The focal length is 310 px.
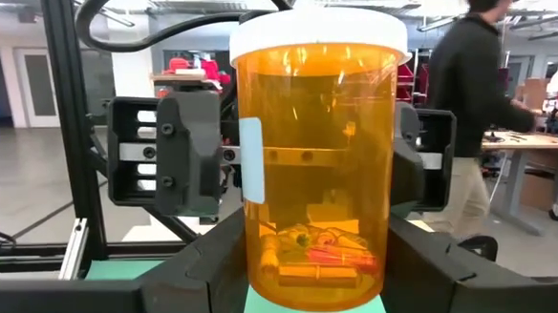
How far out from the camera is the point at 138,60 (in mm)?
4639

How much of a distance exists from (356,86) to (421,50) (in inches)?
209.10

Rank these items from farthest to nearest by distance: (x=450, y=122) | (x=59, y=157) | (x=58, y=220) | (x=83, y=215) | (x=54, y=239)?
(x=59, y=157), (x=58, y=220), (x=54, y=239), (x=83, y=215), (x=450, y=122)

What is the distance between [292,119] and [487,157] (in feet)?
15.093

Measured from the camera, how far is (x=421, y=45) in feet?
15.836

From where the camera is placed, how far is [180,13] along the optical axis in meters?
4.744

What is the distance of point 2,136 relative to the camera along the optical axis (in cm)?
494.3

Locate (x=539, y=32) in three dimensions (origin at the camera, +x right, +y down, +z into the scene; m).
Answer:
(3.814, -1.812, 4.544)

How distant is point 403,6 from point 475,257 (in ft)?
17.964

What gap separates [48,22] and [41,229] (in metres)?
2.771

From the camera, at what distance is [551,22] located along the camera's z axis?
4.511 m

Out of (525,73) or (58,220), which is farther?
(525,73)

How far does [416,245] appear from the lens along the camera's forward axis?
72mm

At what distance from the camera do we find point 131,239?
0.661m

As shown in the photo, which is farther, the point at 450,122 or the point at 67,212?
the point at 67,212

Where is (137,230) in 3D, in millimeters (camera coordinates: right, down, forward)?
(-331, 173, 711)

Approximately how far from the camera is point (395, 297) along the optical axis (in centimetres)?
8.1

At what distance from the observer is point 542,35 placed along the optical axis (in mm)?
4489

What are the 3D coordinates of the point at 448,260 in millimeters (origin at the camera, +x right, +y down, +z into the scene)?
(36, 22, 65)

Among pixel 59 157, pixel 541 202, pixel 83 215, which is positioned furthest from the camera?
pixel 59 157

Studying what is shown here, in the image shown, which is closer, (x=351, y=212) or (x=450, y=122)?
(x=351, y=212)

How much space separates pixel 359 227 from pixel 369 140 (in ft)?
0.069

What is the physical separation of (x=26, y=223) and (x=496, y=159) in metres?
4.993
